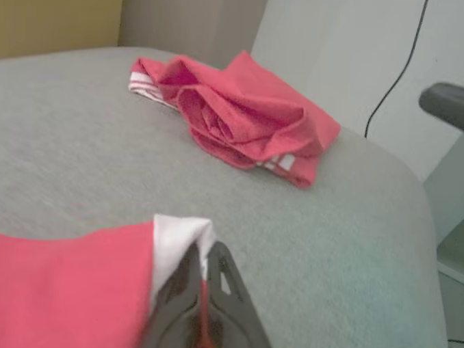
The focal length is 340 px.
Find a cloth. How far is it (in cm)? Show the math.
Location: (258, 125)
Opposite edges: (170, 60), (316, 169)
Apparent span = sqrt((316 - 170)^2 + (169 - 60)^2) = 182 px
Physical span ≈ 15.3 cm
Depth = focal length * physical span / apparent span = 340 * 15.3 / 182 = 28.6 cm
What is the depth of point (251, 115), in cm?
26.6
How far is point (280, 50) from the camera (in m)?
0.792
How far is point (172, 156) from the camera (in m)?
0.254
